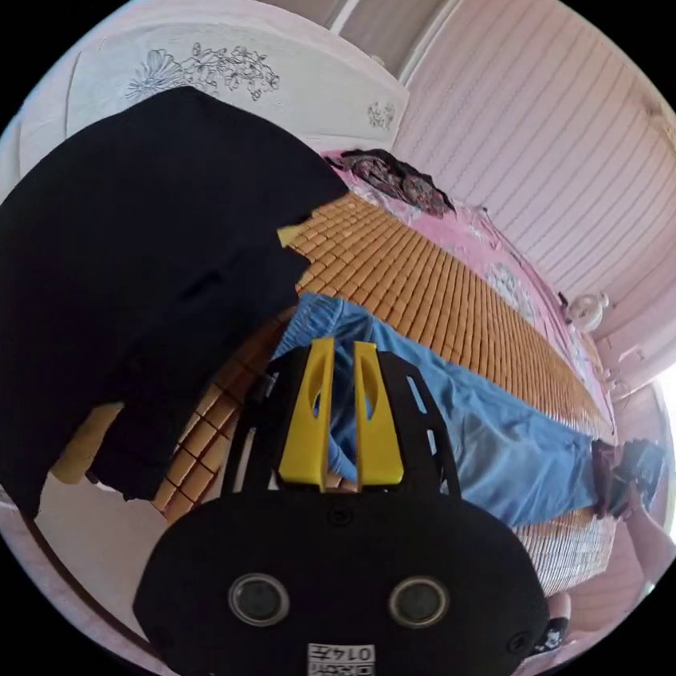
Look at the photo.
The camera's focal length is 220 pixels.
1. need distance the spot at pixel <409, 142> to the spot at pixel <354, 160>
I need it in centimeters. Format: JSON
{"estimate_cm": 99.4}
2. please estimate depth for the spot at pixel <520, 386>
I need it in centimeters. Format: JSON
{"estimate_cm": 46.7}
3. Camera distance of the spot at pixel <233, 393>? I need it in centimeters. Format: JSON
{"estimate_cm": 25.8}
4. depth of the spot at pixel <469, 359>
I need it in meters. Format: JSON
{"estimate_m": 0.446}
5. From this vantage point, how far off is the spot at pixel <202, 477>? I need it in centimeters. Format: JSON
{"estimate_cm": 19.5}
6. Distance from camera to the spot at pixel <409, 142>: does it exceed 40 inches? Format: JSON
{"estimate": true}
